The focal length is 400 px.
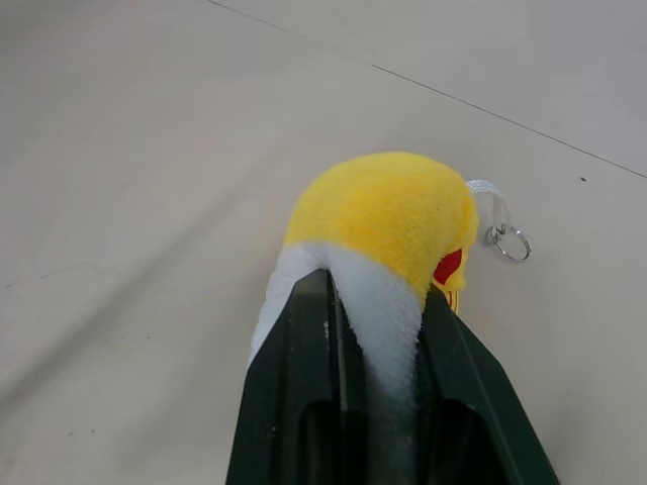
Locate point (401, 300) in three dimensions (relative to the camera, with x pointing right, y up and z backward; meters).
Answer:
(0.014, -0.010, -0.066)

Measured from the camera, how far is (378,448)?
6.1cm

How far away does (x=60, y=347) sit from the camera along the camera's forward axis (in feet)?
0.413

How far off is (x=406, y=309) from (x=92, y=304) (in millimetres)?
114

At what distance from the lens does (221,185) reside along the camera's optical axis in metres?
0.159

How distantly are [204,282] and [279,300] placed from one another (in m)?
0.060

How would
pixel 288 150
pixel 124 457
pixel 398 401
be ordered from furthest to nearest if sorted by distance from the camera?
pixel 288 150 → pixel 124 457 → pixel 398 401

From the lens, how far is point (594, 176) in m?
0.182

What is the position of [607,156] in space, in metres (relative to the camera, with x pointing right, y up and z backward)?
(0.140, 0.042, -0.190)

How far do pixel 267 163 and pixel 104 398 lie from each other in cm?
10.3

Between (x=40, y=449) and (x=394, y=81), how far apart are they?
0.205 m

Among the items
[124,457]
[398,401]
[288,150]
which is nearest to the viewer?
[398,401]

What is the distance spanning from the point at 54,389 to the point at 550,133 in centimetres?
23.0

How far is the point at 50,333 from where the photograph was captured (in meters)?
0.128

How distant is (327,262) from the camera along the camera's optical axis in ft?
0.252

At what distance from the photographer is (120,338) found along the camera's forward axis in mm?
129

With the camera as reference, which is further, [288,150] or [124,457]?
[288,150]

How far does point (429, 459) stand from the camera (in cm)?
6.1

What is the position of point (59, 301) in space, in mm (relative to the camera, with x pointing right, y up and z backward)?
(-87, -20, -133)

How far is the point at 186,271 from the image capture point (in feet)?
0.464

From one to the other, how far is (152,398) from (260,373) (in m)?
0.076

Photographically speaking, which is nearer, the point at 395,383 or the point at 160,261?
the point at 395,383

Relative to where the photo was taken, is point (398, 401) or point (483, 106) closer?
point (398, 401)
